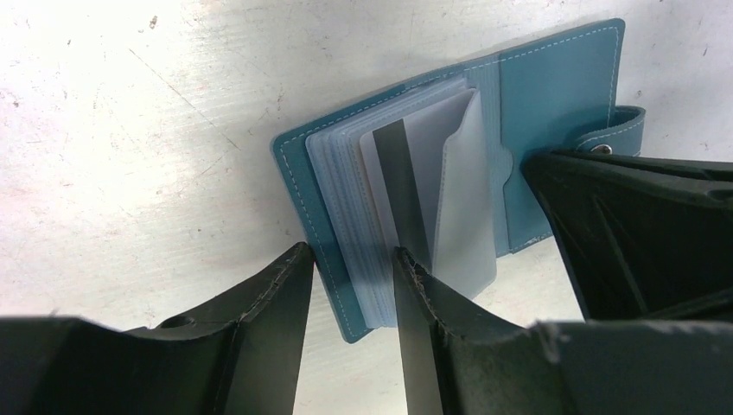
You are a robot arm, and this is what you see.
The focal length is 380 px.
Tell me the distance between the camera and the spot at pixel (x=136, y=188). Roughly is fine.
14 centimetres
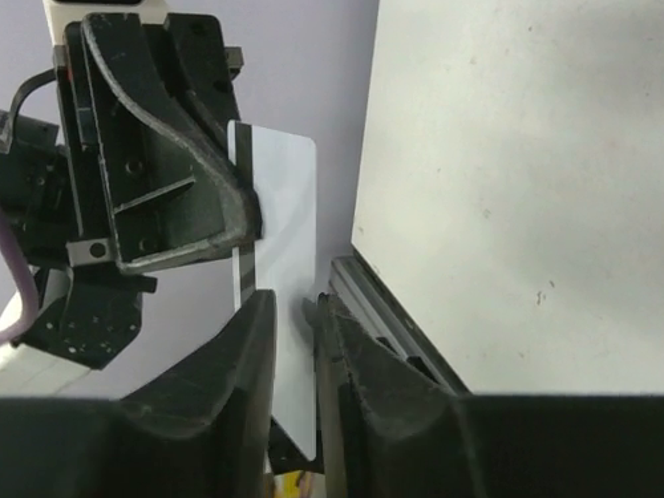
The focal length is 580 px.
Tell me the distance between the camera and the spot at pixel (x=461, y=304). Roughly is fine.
47 centimetres
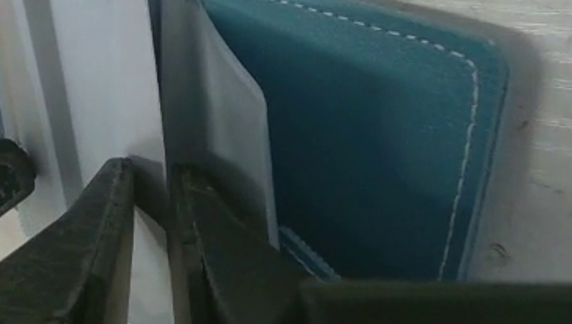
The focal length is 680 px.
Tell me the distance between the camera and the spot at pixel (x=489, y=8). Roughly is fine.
10 centimetres
